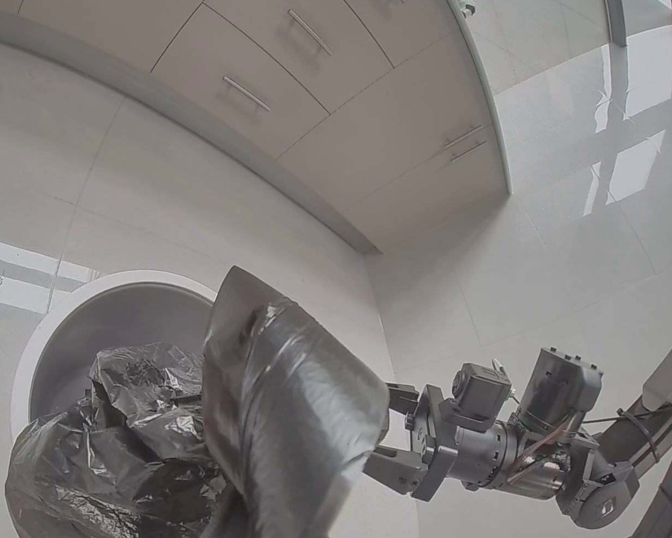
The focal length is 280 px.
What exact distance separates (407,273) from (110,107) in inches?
51.34

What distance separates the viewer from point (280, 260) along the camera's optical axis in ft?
2.809

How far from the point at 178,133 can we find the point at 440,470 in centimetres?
94.0

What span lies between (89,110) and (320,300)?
0.865m

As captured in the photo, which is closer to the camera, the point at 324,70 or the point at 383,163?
the point at 324,70

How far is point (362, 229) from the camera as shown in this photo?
131.7cm

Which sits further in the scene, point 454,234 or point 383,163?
point 454,234

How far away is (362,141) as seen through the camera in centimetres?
92.1

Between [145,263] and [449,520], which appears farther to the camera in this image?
[449,520]

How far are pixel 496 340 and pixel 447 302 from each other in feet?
0.853

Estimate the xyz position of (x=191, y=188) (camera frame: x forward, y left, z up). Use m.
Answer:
(0.661, 0.355, 0.218)

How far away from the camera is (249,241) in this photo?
76.7 centimetres

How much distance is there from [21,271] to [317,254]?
0.935 m

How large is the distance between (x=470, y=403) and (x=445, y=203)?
47.25 inches

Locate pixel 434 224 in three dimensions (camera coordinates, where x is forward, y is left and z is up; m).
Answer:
(1.377, -0.467, 0.218)

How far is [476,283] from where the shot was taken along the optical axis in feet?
3.915

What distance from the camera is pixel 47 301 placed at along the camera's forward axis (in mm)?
267

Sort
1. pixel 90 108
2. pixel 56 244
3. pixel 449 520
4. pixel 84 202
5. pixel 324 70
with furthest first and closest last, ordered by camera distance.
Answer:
pixel 449 520
pixel 324 70
pixel 90 108
pixel 84 202
pixel 56 244

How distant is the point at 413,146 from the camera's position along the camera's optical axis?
3.205 ft

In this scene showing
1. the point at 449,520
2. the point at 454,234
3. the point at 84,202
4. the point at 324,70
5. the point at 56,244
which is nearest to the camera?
the point at 56,244

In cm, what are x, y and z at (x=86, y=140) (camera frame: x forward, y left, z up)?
(44.4, 50.3, 31.2)

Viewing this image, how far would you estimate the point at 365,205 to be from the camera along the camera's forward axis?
1184 mm

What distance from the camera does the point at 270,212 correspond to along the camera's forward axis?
948 mm
